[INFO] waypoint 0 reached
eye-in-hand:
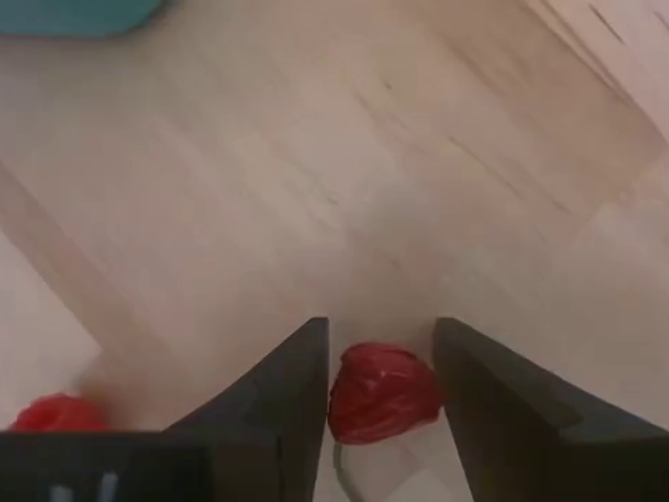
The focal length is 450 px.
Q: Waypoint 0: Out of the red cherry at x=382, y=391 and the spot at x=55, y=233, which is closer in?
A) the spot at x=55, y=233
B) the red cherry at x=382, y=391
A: B
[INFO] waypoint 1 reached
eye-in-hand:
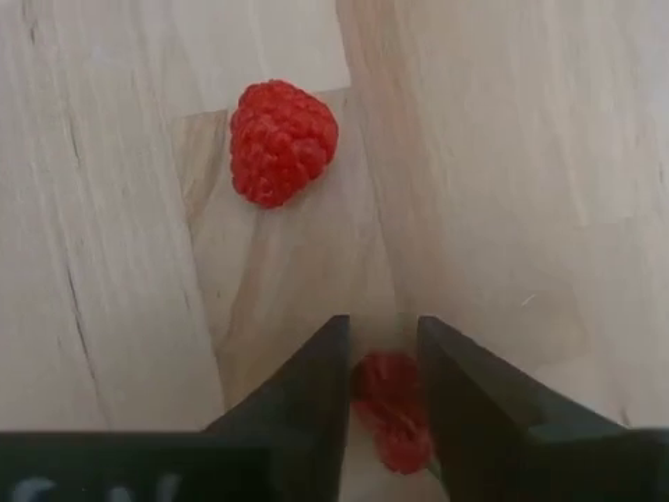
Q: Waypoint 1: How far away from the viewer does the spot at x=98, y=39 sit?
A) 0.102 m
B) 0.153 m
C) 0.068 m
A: A
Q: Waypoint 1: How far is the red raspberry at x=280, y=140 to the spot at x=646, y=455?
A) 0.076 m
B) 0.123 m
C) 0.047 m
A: A
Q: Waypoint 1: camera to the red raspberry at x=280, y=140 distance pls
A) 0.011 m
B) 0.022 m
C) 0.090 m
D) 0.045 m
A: C
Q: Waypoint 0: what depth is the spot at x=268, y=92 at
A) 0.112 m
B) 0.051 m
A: A
